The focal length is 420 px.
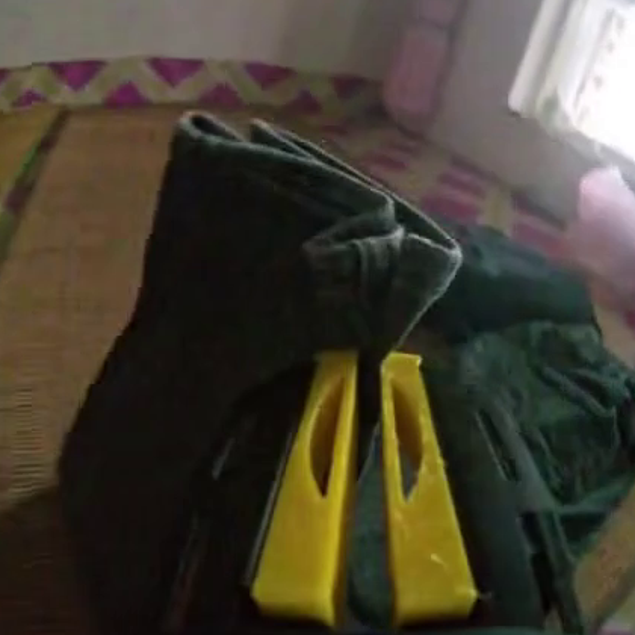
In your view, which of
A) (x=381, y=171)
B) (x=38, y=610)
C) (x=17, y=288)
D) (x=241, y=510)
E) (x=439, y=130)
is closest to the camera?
(x=241, y=510)

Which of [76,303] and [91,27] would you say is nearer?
[76,303]

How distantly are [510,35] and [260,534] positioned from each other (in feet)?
6.926

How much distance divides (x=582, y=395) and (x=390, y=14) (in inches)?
85.72

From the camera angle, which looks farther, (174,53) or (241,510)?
(174,53)

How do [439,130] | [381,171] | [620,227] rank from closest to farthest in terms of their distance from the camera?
[620,227] < [381,171] < [439,130]

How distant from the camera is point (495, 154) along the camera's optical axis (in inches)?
68.10

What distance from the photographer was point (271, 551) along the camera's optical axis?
6.7 centimetres

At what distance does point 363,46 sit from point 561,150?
117.6cm

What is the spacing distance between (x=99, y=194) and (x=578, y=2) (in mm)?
1917

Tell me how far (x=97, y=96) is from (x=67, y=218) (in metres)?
1.281

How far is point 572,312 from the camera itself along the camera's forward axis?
71.5 cm

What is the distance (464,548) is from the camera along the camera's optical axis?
6.4 centimetres

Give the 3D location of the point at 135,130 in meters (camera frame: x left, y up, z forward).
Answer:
(0.647, 0.647, 1.365)

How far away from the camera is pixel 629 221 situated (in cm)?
101.0

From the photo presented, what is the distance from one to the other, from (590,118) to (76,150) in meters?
1.948

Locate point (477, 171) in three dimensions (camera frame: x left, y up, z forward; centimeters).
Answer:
(-68.8, 65.7, 174.7)

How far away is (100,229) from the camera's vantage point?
80.3 centimetres

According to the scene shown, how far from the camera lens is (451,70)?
1822mm

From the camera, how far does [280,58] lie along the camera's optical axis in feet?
6.296

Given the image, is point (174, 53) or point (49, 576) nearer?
point (49, 576)

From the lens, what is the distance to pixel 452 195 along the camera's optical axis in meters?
1.382

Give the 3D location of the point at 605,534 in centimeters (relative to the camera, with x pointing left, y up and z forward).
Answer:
(-36.9, -28.3, 42.8)
